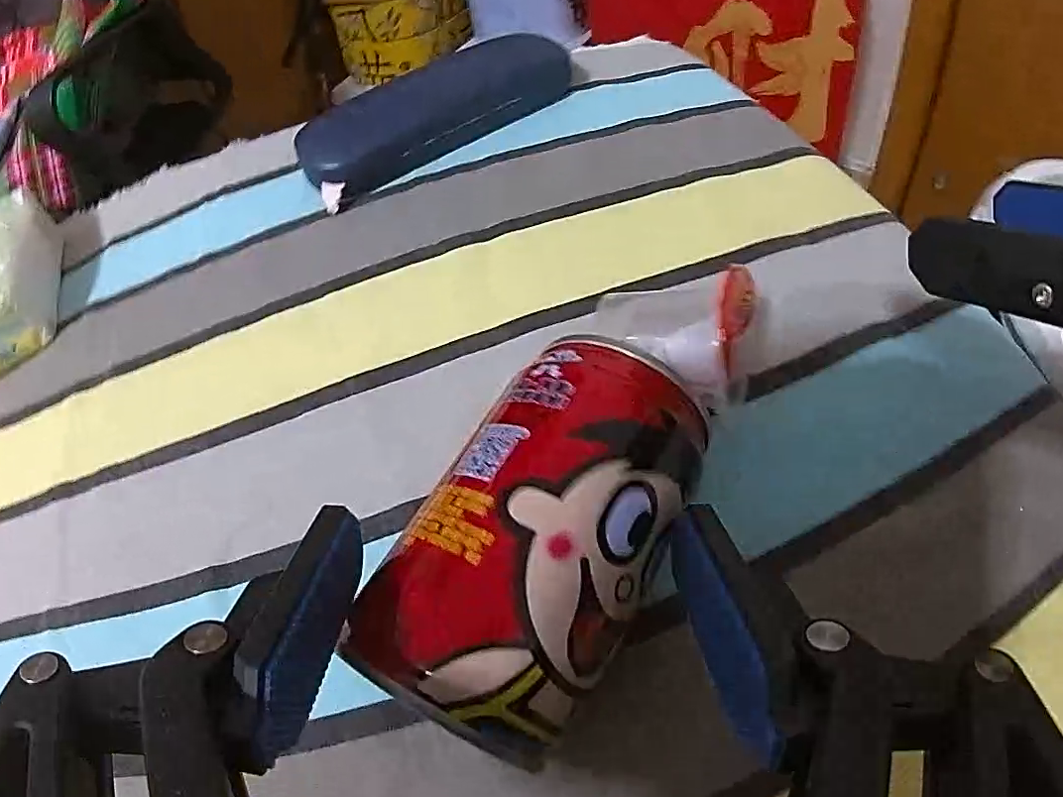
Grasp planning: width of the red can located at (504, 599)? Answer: 46 millimetres
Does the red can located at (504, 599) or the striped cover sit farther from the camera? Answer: the striped cover
